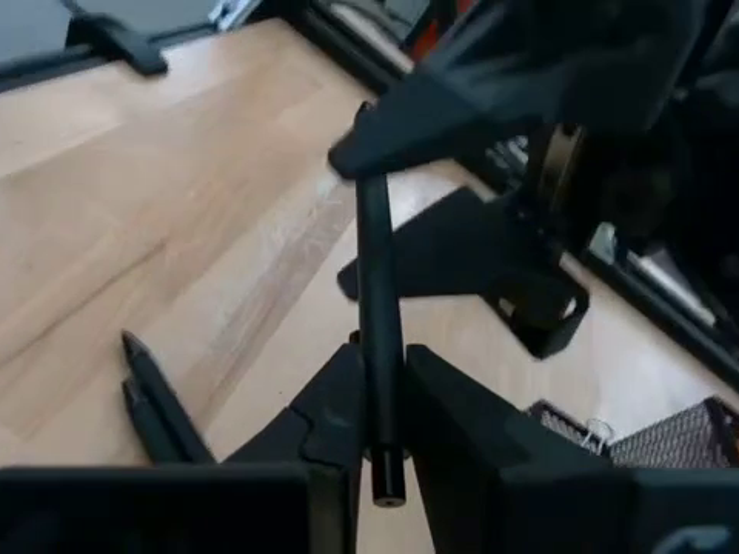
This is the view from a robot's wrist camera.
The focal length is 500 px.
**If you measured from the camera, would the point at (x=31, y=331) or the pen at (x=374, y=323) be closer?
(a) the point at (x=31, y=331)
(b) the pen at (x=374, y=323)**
(b) the pen at (x=374, y=323)

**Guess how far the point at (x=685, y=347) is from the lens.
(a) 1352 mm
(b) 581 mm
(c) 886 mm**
(b) 581 mm

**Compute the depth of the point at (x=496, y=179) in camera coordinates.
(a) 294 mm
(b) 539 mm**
(b) 539 mm

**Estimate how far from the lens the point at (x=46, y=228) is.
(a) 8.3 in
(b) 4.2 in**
(a) 8.3 in

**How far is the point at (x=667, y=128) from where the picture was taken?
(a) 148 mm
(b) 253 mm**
(a) 148 mm

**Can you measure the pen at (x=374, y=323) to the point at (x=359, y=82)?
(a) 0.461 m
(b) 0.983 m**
(a) 0.461 m

